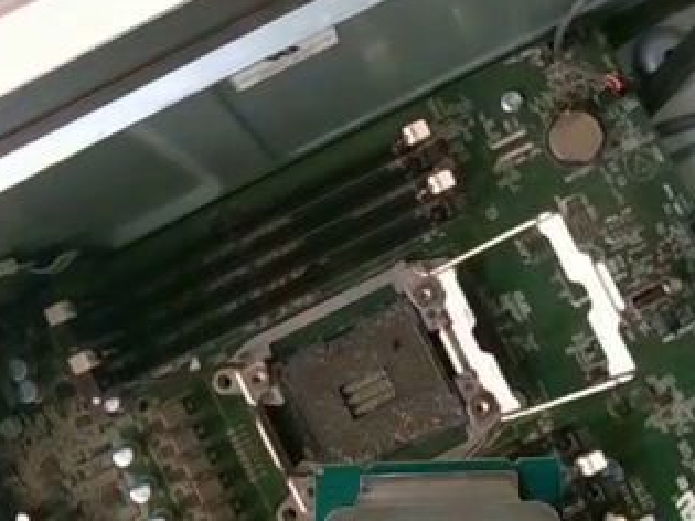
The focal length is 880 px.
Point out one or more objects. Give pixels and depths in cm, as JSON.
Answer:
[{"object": "cpu cover", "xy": [561, 303], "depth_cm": 32.8}]

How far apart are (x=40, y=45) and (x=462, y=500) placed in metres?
0.289

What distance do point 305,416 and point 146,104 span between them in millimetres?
168

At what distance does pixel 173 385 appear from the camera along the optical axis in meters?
0.337

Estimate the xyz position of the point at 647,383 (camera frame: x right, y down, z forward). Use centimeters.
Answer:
(11.3, 4.6, 32.5)

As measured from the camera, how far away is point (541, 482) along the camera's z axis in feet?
0.547

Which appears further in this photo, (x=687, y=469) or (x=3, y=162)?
(x=687, y=469)

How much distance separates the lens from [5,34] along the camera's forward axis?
1.214ft

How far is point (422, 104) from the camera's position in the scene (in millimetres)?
337

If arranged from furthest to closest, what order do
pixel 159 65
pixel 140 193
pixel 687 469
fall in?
pixel 687 469 > pixel 140 193 > pixel 159 65

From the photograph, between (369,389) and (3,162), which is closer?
(3,162)

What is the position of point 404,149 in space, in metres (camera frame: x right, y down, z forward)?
(0.022, -0.042, 0.328)

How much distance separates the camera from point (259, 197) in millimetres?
338

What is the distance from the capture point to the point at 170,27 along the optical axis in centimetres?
19.0

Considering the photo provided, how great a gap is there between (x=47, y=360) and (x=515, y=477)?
0.753ft

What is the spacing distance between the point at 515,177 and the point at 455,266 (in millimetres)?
41

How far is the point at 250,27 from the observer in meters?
0.190

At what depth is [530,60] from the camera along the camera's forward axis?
0.335 meters
